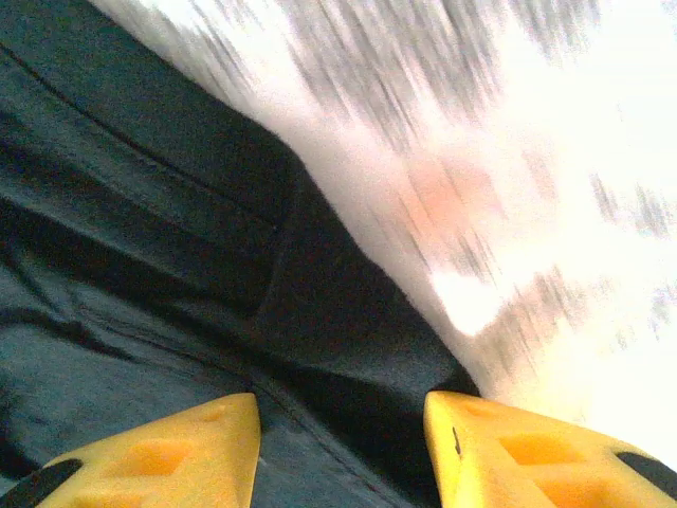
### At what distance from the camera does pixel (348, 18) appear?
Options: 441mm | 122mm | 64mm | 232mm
64mm

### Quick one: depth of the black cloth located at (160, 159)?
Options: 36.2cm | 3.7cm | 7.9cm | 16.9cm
7.9cm

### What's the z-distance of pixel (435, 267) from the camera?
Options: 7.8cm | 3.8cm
7.8cm

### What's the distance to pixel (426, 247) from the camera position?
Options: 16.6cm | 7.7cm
7.7cm

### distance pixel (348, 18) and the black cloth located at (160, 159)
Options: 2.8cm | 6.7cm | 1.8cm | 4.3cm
4.3cm

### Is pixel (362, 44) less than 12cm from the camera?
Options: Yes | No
Yes

